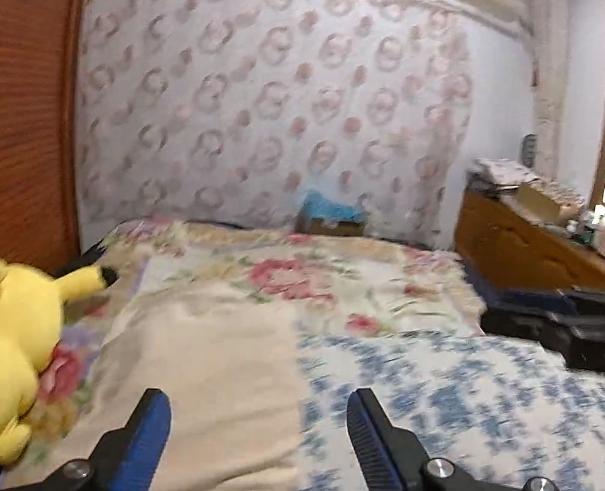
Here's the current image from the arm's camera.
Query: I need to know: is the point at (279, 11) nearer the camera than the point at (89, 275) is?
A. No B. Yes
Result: A
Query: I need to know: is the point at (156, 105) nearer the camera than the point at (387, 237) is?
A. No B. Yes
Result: B
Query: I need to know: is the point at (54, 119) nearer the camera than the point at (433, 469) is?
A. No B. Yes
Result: A
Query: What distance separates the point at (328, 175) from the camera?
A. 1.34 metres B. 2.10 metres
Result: B
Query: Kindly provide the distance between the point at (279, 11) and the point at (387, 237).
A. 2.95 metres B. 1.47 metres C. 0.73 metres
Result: B
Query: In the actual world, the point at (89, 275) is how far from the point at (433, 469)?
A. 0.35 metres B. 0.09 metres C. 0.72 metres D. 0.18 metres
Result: C
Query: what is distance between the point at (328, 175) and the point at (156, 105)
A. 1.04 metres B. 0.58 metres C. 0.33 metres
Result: A
